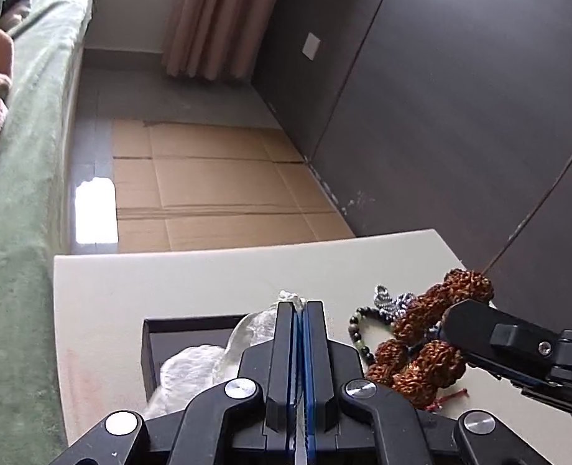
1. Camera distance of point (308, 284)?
34.5 cm
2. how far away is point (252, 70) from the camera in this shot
170.9 cm
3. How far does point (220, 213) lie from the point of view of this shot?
104.4 cm
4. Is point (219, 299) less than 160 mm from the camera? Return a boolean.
false
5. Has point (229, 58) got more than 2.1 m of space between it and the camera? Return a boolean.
false
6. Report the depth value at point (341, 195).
120.4 cm
